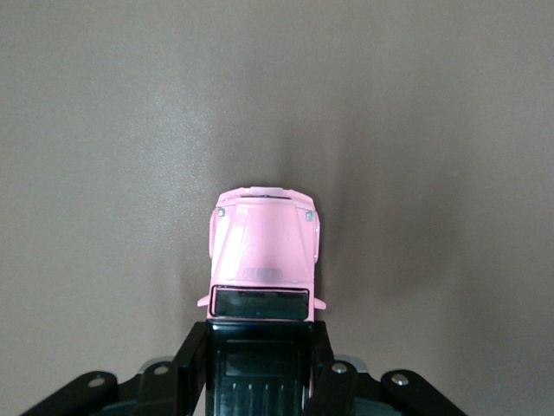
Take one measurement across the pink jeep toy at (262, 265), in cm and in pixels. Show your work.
Real span ~ 5.7 cm
Opposite edges: (261, 319), (264, 187)
Apparent span = sqrt((264 - 261)**2 + (319 - 187)**2) = 132 px
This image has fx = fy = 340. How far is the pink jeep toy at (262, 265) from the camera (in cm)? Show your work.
Depth = focal length * real span / apparent span = 340 * 5.7 / 132 = 14.7 cm
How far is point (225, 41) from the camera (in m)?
0.163
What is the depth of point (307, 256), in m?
0.145
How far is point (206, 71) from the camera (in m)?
0.165
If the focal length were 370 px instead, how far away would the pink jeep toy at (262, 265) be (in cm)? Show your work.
Depth = focal length * real span / apparent span = 370 * 5.7 / 132 = 16.0 cm
